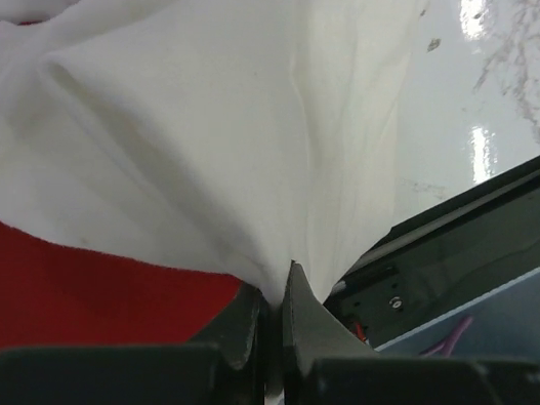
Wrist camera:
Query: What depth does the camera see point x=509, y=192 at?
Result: It's roughly 37.1 cm from the lens.
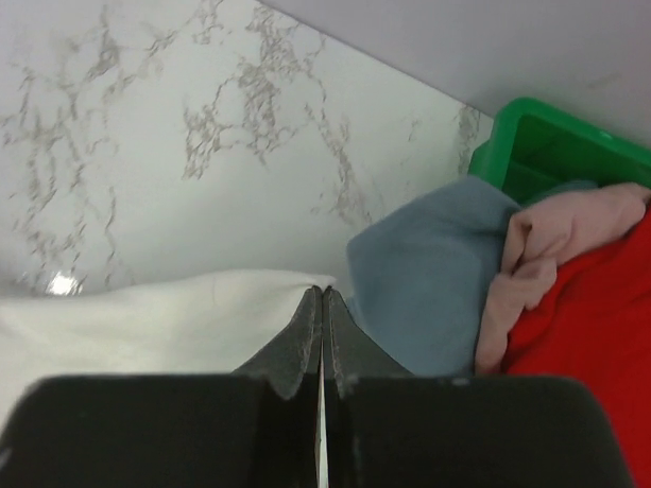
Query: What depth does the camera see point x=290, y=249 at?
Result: It's roughly 28.5 cm from the lens.
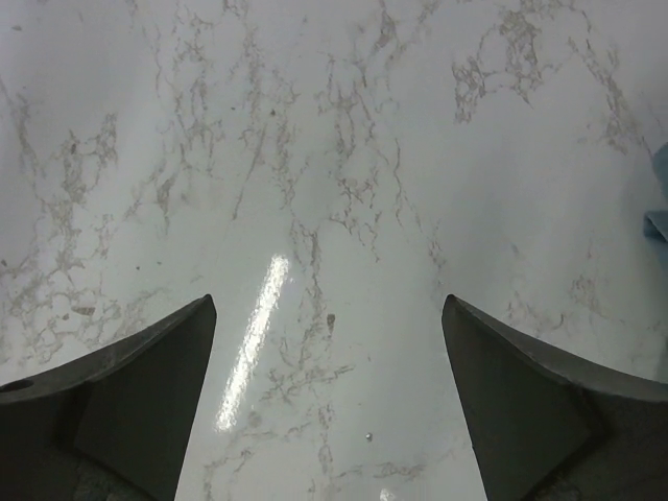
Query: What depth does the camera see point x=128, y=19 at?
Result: It's roughly 38.1 cm from the lens.
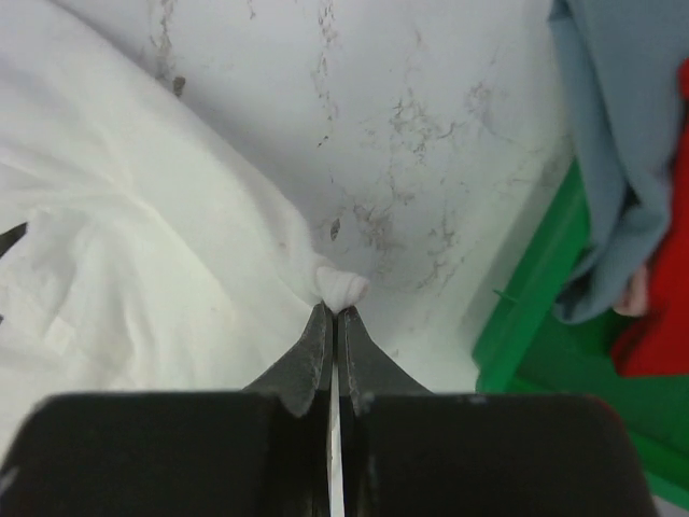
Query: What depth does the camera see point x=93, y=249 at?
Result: It's roughly 25.7 cm from the lens.
